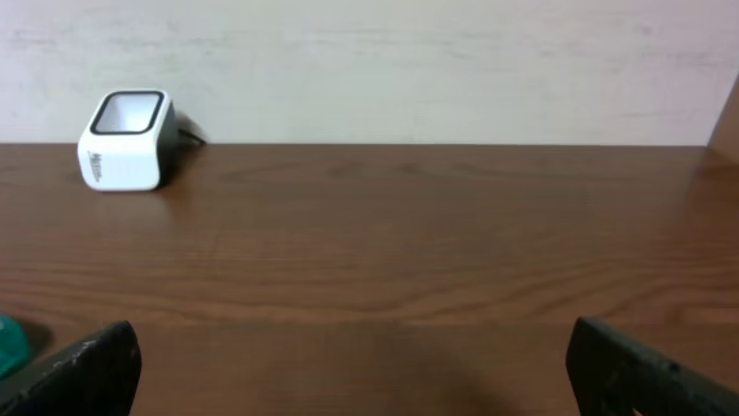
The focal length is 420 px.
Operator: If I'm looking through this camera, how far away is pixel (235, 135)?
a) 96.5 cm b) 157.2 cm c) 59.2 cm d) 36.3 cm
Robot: c)
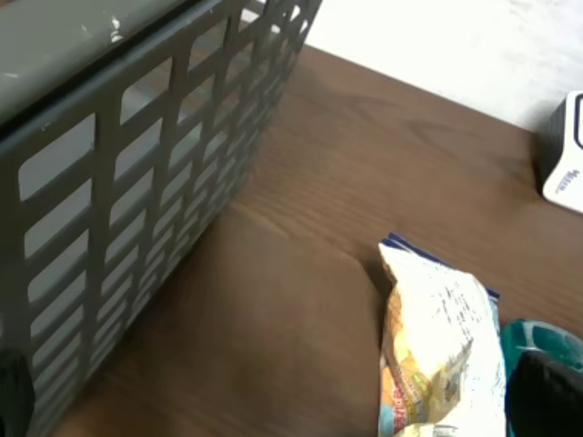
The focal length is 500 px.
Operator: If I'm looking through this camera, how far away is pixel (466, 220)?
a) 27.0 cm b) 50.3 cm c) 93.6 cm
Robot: b)
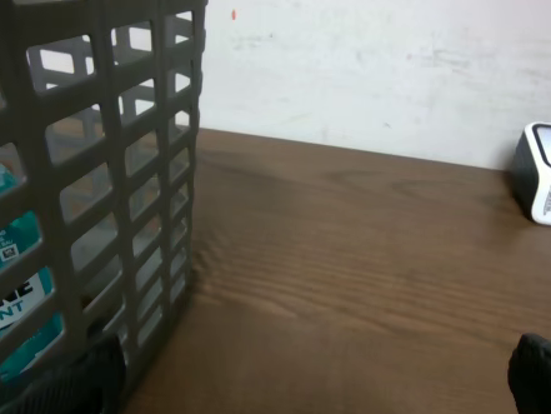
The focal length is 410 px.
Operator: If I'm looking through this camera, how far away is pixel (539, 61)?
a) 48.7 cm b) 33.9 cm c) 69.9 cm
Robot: a)
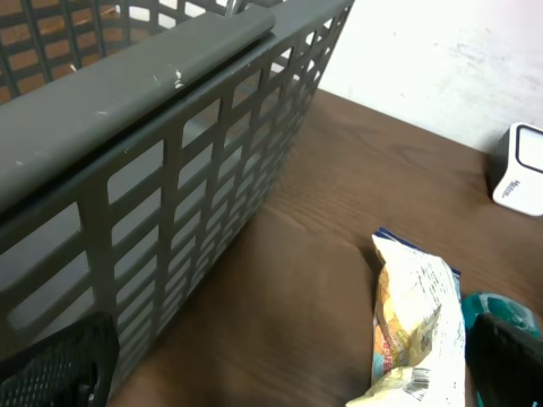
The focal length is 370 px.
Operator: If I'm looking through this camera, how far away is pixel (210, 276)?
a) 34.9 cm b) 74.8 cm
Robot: a)
